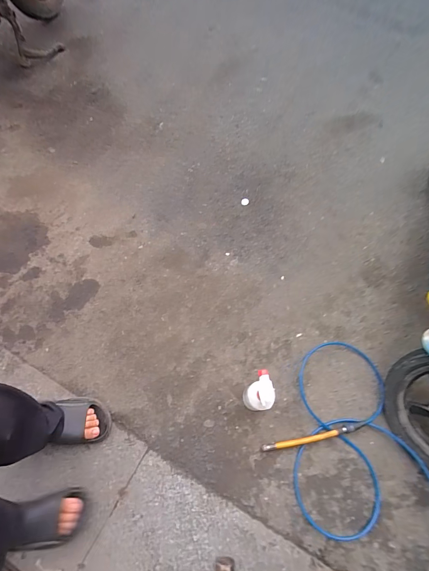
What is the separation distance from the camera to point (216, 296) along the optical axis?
1.04 metres

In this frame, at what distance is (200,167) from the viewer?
1259 mm

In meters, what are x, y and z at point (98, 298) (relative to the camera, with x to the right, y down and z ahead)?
(-0.393, 0.045, 1.018)

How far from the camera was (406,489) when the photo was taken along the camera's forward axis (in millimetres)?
836

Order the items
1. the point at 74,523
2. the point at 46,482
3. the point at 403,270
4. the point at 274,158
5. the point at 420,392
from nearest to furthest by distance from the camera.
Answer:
the point at 74,523, the point at 46,482, the point at 420,392, the point at 403,270, the point at 274,158

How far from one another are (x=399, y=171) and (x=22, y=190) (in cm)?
154.8

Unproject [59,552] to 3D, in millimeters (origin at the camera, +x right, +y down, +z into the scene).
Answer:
(-395, 684, 771)

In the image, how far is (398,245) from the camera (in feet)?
3.74

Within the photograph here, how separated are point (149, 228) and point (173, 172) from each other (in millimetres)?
289

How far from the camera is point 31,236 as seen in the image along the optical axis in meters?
1.11

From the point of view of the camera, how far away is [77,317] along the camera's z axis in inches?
39.35

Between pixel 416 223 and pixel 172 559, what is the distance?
1354 millimetres

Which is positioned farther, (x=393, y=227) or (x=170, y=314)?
(x=393, y=227)

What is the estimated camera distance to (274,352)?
3.189 feet

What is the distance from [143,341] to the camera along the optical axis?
38.52 inches

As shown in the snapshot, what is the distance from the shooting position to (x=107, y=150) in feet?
4.15

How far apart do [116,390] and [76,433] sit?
149 mm

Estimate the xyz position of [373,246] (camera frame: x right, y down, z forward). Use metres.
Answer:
(0.602, -0.149, 1.143)

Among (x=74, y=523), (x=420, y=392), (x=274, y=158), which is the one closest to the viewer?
(x=74, y=523)

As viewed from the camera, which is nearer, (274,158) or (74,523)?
(74,523)

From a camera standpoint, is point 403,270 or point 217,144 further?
point 217,144

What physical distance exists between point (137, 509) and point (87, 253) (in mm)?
812

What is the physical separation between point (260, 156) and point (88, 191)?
0.73 metres
